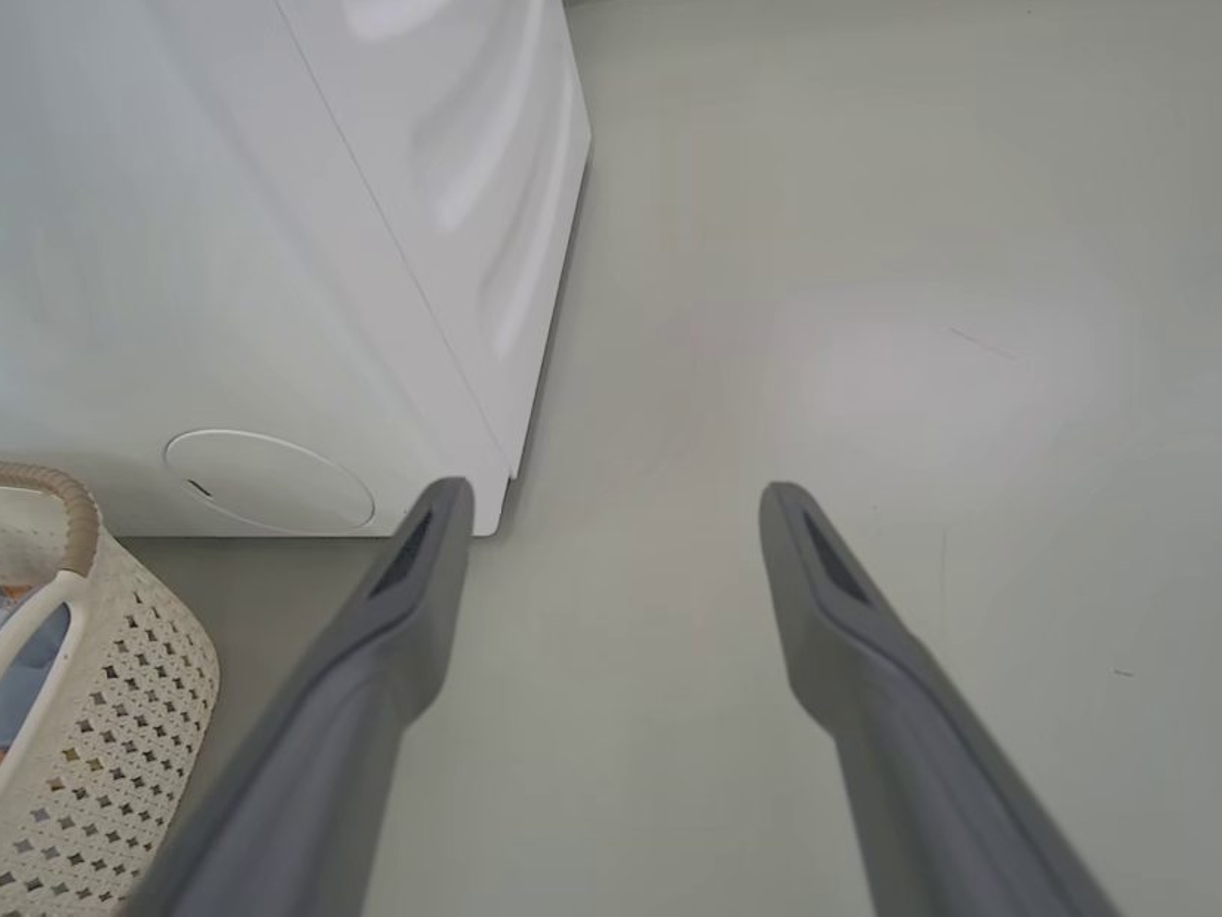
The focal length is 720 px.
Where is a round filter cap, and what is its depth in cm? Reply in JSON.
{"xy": [269, 478], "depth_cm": 30.8}
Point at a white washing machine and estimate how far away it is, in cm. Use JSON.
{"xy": [138, 177], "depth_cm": 18.6}
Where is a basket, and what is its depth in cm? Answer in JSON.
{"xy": [120, 726], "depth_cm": 26.5}
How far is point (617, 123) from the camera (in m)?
0.521
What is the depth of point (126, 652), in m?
0.270
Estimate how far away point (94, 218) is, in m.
0.199
